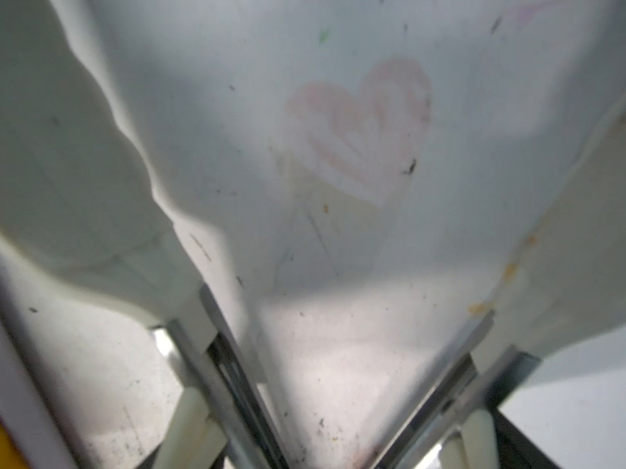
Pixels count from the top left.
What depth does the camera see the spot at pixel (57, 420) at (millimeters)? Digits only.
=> 120
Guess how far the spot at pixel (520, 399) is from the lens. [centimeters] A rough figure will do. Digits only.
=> 9
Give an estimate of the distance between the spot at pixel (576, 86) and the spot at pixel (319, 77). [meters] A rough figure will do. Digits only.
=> 0.06
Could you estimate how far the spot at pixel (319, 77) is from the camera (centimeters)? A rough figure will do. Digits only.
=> 7
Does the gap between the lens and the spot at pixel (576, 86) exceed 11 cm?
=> No
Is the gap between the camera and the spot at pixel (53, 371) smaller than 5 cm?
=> No
